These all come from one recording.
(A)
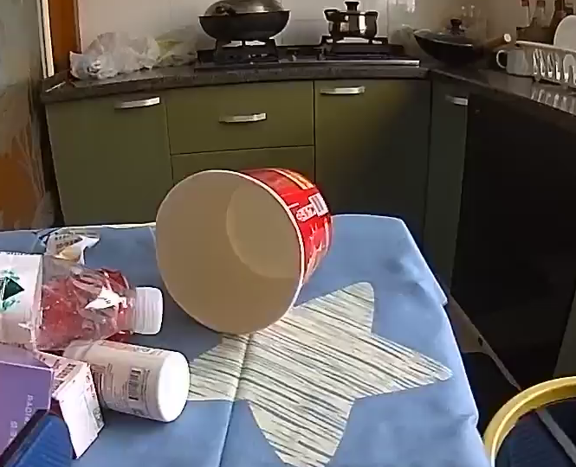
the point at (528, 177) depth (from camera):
1.19 m
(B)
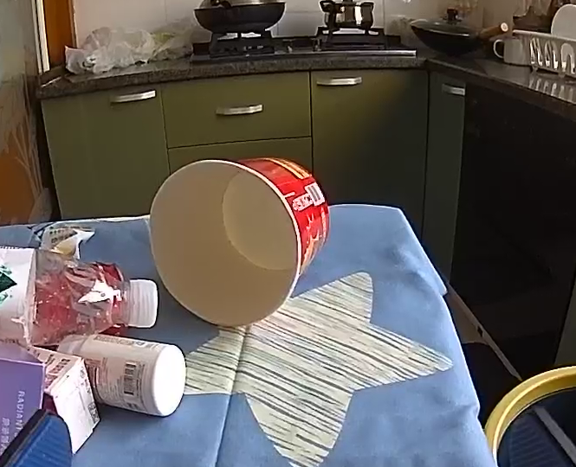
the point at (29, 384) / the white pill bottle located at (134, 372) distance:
0.10 m
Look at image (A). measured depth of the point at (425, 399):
0.35 m
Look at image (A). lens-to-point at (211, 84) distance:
1.62 m
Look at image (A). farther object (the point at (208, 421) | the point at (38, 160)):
the point at (38, 160)
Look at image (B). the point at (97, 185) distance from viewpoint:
1.68 m
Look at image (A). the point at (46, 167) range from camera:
1.65 m
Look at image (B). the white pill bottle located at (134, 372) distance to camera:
0.30 m
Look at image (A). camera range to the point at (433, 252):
1.84 m
